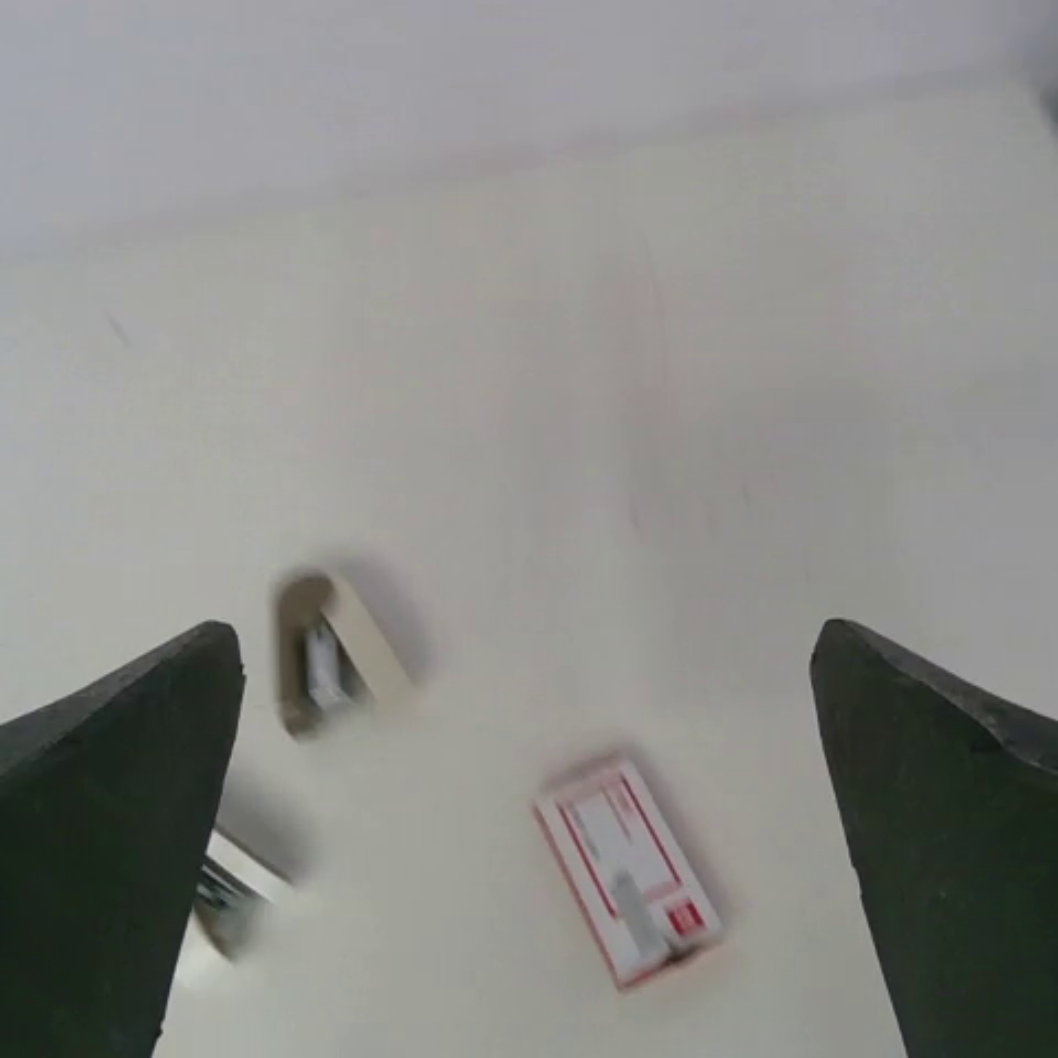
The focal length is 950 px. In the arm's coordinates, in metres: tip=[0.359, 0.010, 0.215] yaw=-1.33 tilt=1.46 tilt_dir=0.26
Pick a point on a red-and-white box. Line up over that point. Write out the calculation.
Red-and-white box: at (655, 924)
Where the gripper would land: (647, 897)
Error right in the picture: about 0.002 m
Error up in the picture: about -0.009 m
Picture right, in the arm's axes = (cos(yaw), sin(yaw)) = (cos(-1.33), sin(-1.33)) = (0.238, -0.971)
Picture up, in the arm's axes = (-sin(yaw), cos(yaw)) = (0.971, 0.238)
Move = error right * picture right + error up * picture up = 0.002 * (0.238, -0.971) + (-0.009) * (0.971, 0.238) = (-0.008, -0.004) m
Goal = tip + move = (0.359, 0.010) + (-0.008, -0.004) = (0.351, 0.006) m
Length of the move = sqrt((-0.008)^2 + (-0.004)^2) = 0.009 m
Already lined up (within 0.02 m)? 0.009 < 0.02, so yes
